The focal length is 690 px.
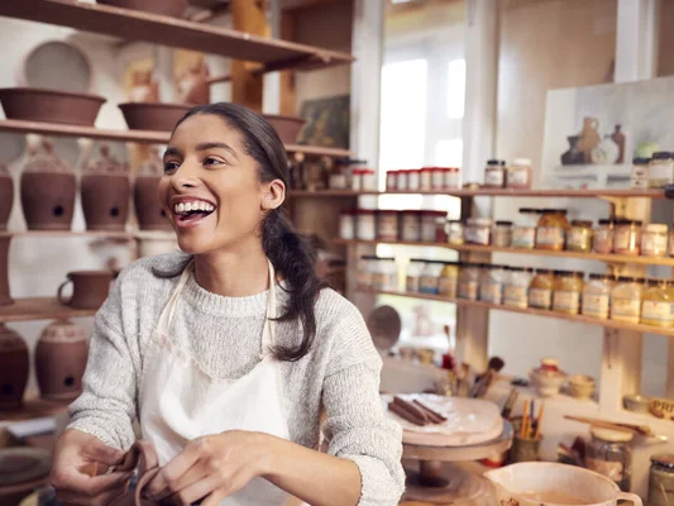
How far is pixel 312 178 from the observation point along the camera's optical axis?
10.4ft

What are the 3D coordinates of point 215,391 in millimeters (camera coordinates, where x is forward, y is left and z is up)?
(1295, 226, -258)

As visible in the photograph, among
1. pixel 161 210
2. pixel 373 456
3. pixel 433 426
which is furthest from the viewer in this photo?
pixel 161 210

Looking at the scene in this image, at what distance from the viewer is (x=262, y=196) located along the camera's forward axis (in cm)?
133

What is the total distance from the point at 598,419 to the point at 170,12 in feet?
6.59

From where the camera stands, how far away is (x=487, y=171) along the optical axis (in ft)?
7.97

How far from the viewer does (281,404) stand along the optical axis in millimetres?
1315

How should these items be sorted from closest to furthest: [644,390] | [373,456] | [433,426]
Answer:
1. [373,456]
2. [433,426]
3. [644,390]

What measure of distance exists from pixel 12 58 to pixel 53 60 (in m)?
0.93

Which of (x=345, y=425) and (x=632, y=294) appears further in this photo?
(x=632, y=294)

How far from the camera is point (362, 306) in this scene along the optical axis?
3209 millimetres

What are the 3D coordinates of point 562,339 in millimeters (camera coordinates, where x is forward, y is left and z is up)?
(2571, -833, -321)

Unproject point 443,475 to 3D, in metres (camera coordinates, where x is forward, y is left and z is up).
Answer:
(1.90, -0.29, -0.61)

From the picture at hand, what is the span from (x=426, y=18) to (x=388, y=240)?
98 centimetres

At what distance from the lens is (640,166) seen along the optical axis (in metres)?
2.08

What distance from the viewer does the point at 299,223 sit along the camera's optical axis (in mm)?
3607

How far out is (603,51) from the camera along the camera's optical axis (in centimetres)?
239

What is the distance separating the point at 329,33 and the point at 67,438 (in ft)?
8.85

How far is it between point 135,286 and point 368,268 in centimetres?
156

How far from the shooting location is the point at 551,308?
2.29 metres

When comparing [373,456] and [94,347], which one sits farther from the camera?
[94,347]

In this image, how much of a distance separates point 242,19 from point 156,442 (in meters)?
2.16

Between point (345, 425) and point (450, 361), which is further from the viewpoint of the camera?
point (450, 361)
